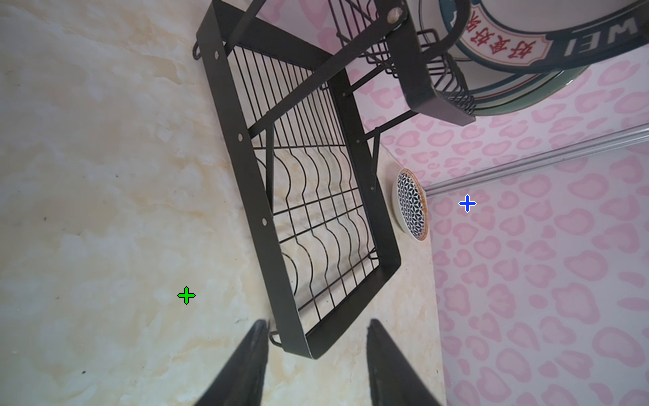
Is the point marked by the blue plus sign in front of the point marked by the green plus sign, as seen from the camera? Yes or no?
No.
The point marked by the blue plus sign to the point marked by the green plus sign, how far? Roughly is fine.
About 902 millimeters.
